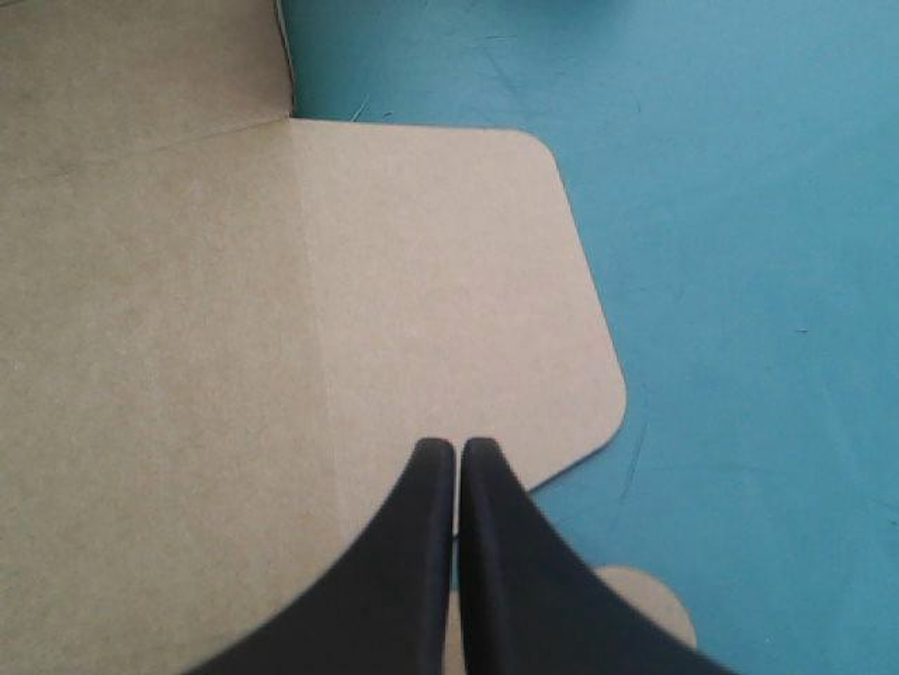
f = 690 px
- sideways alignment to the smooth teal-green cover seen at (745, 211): right by 106 mm
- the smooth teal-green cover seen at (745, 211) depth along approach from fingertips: 148 mm
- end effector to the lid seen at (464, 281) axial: 131 mm
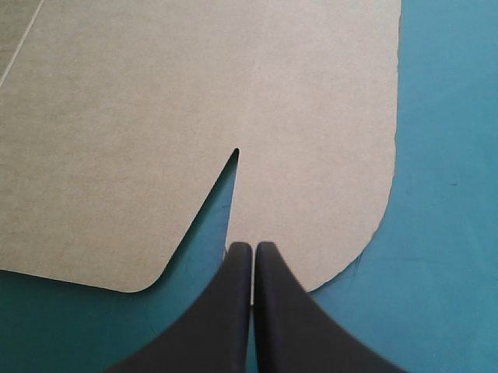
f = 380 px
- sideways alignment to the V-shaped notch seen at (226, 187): left by 16 mm
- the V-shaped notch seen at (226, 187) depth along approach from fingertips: 118 mm
